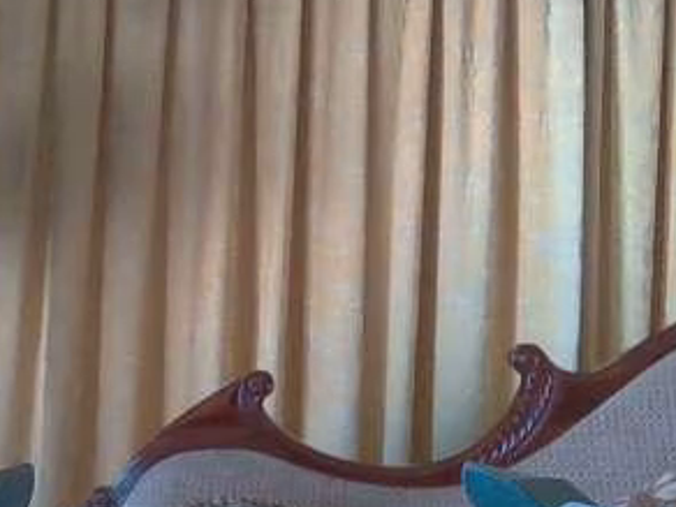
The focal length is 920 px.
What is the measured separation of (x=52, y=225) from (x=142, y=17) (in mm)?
620

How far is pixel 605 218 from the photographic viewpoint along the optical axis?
8.343ft

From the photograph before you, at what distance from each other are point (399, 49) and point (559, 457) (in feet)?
3.787

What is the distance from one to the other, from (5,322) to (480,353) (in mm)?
1277

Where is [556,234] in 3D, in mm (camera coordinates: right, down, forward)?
(554, -46, 2455)

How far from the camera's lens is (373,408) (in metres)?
2.450

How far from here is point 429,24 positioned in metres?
2.499

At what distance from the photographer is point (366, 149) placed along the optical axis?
2.476 meters

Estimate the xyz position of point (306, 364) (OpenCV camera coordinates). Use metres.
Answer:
(-0.088, 0.299, 2.456)

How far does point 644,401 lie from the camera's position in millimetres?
1931

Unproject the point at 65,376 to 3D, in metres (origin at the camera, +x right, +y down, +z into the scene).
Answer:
(-0.743, 0.336, 2.413)

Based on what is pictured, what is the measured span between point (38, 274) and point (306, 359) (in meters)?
0.768

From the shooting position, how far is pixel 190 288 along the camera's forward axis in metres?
2.435

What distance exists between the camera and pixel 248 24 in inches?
97.53

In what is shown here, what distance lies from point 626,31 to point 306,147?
2.937 ft

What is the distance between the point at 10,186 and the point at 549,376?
1.467m

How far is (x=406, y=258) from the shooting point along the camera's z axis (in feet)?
8.077

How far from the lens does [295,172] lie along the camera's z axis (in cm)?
246.3
